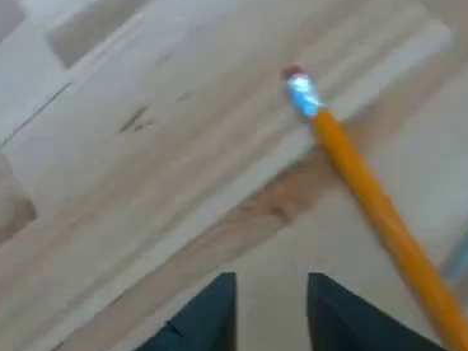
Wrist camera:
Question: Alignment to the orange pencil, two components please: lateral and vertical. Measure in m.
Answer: 0.042m right; 0.001m up

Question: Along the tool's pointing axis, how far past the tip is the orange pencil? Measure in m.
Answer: approx. 0.010m

